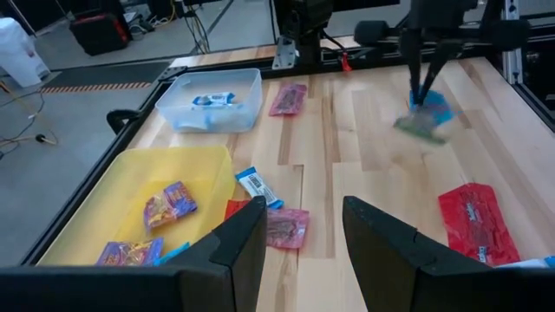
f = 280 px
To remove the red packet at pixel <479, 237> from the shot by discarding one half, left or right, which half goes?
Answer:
Right.
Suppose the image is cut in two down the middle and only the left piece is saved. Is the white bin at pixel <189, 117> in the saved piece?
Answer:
Yes.
